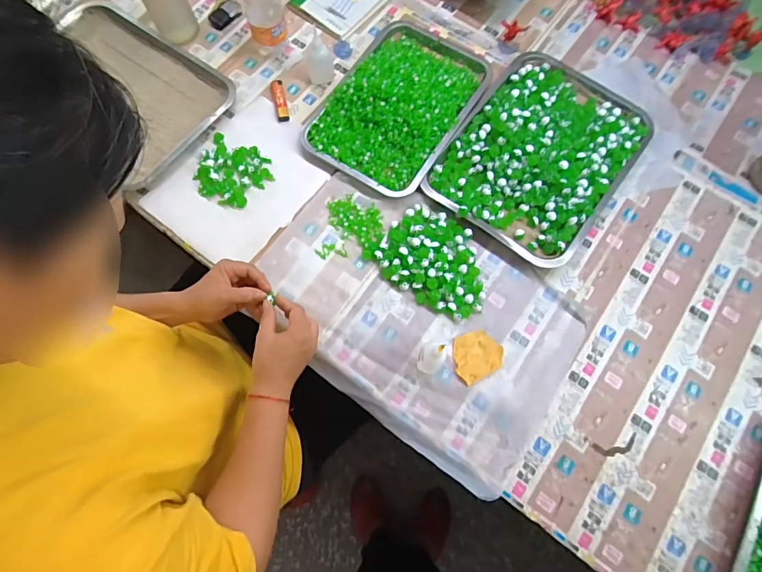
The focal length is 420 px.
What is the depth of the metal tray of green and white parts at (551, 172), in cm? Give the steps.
Endpoints: (592, 79), (486, 232)
Physical span: about 29.0 cm
Apparent span = sqrt((592 - 486)^2 + (232 - 79)^2) = 186 px
Depth = focal length * physical span / apparent span = 420 * 29.0 / 186 = 65.5 cm
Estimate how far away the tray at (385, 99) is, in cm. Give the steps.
Endpoints: (443, 41), (347, 175)
Physical span: about 26.7 cm
Apparent span = sqrt((443 - 347)^2 + (175 - 41)^2) = 165 px
Depth = focal length * physical span / apparent span = 420 * 26.7 / 165 = 68.0 cm
